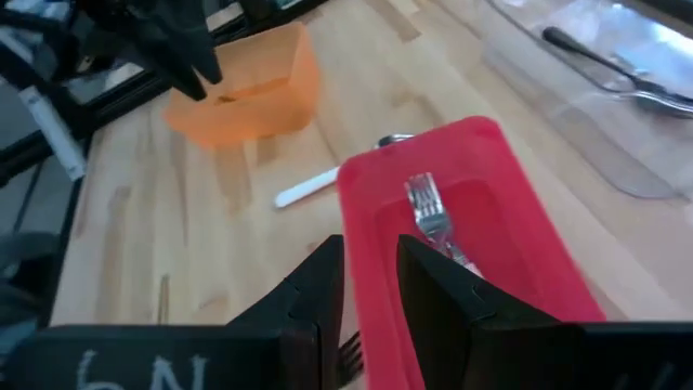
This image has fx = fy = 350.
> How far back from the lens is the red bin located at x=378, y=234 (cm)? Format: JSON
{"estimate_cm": 31.0}
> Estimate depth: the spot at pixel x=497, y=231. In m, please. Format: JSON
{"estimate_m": 0.277}
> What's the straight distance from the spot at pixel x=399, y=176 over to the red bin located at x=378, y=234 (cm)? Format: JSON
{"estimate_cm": 5.4}
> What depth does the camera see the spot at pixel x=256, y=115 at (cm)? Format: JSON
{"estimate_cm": 40.7}
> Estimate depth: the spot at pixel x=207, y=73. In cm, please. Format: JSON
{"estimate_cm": 24.3}
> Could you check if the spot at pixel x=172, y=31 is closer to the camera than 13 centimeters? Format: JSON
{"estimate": false}
